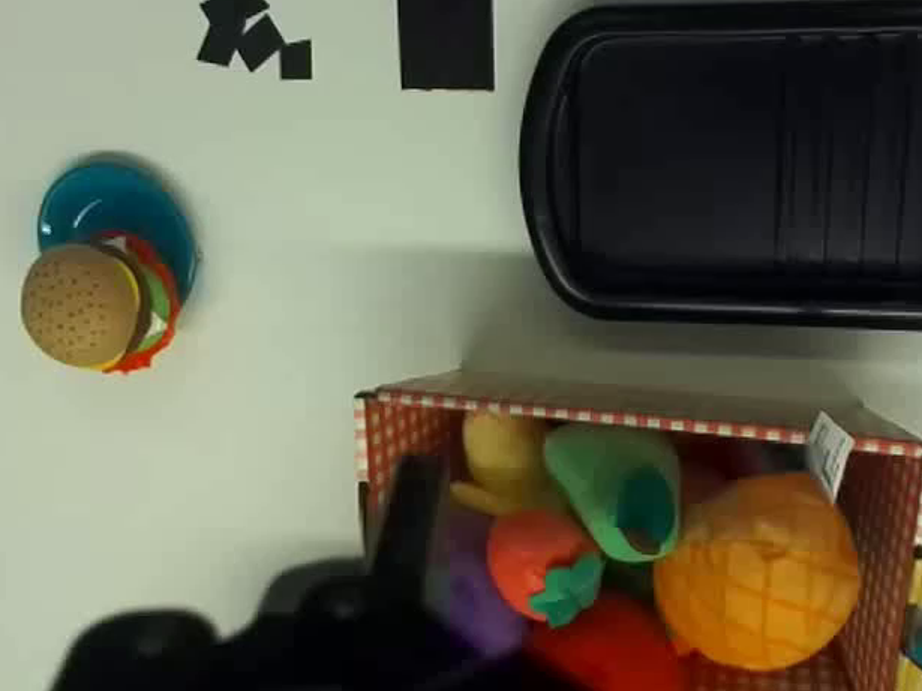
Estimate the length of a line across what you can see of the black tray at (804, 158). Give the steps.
Real size: about 15.2 cm
Edge pixels: (802, 3), (802, 323)
Size in the image = 323 - 3 = 320 px
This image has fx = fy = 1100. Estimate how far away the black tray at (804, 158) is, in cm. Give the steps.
Depth = focal length * real size / size in the image = 1100 * 15.2 / 320 = 52.2 cm
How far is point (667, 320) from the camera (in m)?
0.566
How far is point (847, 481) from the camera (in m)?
0.588
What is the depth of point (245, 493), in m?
0.681
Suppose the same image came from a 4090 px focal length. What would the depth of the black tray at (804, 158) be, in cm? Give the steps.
Depth = focal length * real size / size in the image = 4090 * 15.2 / 320 = 194.3 cm
